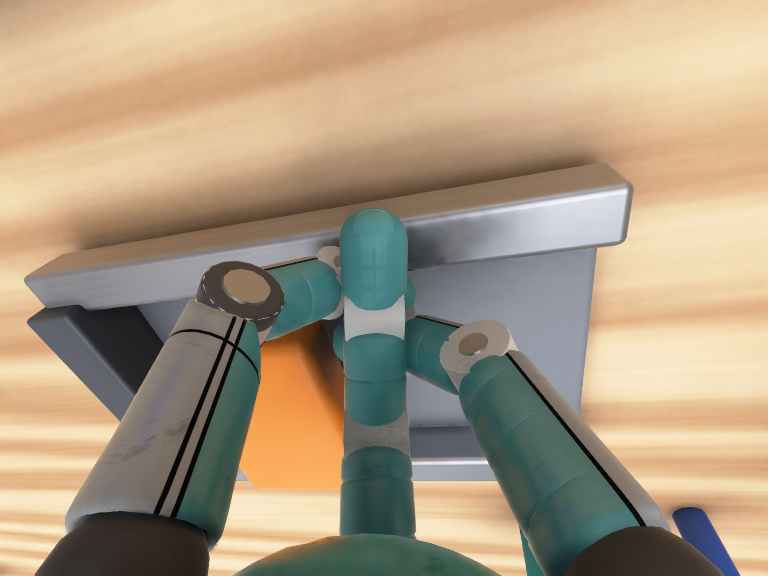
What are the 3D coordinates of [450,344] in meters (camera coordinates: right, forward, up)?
(0.016, 0.091, -0.014)

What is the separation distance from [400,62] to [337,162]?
0.124 ft

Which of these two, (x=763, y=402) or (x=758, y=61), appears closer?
(x=758, y=61)

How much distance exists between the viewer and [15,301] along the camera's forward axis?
19.5 centimetres

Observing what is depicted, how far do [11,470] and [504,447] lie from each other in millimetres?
441

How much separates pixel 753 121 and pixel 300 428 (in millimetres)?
181

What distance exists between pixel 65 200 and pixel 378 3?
5.85 inches

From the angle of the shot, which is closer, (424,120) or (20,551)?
(424,120)

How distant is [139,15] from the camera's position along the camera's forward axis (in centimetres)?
11.5

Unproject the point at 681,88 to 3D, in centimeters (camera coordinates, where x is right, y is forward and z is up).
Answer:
(8.7, 10.9, 5.9)

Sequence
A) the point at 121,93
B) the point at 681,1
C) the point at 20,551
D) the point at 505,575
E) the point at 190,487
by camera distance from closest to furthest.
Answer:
the point at 190,487
the point at 681,1
the point at 121,93
the point at 505,575
the point at 20,551

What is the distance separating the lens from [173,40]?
4.62 inches

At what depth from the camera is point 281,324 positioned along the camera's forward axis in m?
0.09

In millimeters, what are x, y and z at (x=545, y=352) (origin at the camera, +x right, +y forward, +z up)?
(70, 161, -28)

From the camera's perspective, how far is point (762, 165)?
11.8 cm

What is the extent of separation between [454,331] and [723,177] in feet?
0.35

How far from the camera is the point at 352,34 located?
0.11 m

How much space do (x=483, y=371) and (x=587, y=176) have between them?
0.231 ft

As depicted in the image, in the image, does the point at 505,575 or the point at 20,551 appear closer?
the point at 505,575

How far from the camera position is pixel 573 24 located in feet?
0.34

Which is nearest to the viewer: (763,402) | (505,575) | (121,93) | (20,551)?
(121,93)

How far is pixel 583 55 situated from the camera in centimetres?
10.7

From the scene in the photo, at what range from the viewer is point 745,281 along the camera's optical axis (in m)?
0.14
